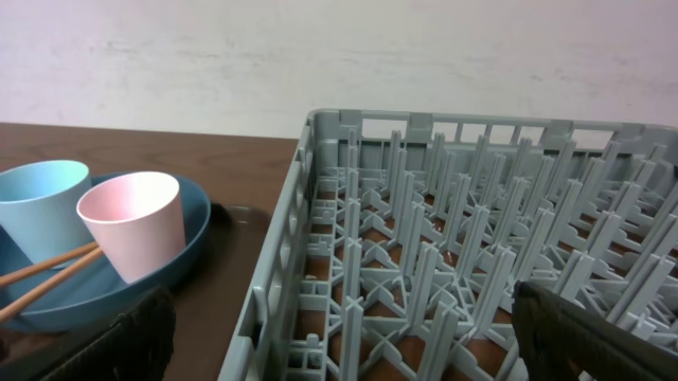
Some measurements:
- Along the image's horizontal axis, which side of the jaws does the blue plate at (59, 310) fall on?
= left
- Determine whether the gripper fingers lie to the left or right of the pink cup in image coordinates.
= right
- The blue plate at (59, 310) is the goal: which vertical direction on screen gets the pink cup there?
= down
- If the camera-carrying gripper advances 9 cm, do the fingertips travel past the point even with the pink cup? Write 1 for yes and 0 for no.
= 0
